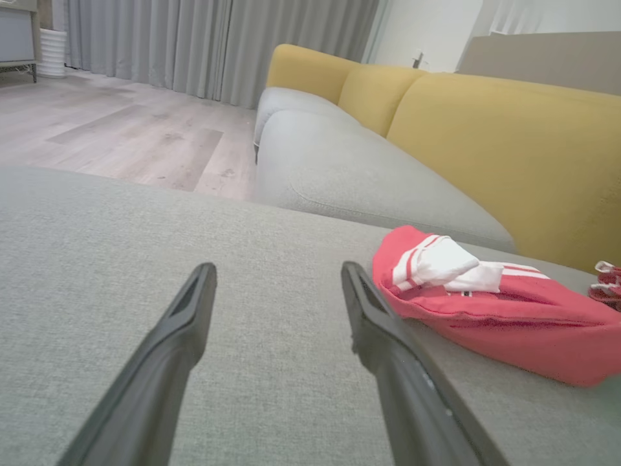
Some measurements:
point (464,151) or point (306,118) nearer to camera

Point (464,151)

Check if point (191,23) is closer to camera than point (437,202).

No

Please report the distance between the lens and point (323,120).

1339 millimetres

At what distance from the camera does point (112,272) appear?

231 millimetres

